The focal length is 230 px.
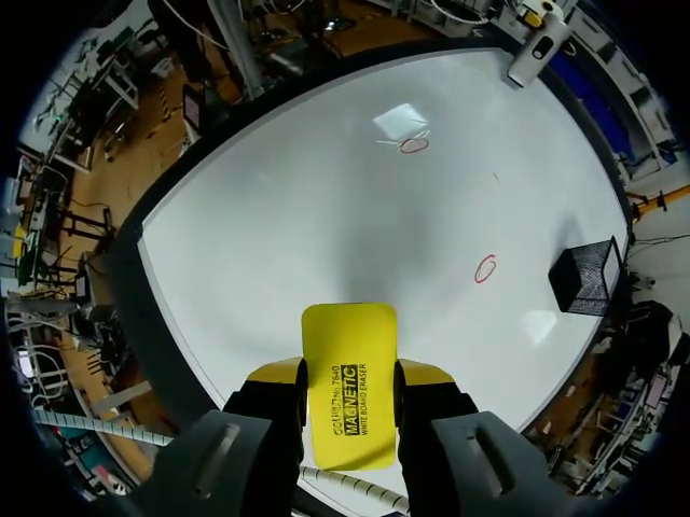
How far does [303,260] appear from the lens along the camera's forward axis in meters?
0.22

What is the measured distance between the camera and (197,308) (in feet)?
0.71

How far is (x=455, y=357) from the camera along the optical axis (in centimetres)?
21.3

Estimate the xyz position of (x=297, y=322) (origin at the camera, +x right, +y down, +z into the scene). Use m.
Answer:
(-0.053, 0.059, 0.217)

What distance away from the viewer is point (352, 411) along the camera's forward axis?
0.09m

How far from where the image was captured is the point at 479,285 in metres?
0.22

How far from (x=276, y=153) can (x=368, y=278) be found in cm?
17.7

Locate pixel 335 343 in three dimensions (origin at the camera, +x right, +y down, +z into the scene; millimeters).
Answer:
(-7, 36, 97)

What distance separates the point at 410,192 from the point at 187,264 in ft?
0.89

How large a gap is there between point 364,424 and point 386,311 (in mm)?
57

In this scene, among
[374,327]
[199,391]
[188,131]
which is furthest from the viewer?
[188,131]

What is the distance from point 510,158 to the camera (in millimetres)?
236

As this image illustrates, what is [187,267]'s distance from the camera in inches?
8.74

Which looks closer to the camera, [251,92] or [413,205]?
[413,205]

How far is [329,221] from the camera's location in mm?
226

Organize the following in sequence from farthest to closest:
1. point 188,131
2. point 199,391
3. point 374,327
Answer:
point 188,131, point 199,391, point 374,327

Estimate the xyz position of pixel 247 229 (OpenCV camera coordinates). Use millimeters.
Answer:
(-111, -36, 226)

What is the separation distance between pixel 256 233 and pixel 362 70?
0.927ft

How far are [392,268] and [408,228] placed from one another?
0.04 meters

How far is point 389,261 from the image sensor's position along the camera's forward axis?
223 mm

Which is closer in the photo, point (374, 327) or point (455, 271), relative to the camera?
point (374, 327)

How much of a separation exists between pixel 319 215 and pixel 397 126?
0.487 feet

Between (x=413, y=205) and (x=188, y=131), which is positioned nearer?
(x=413, y=205)
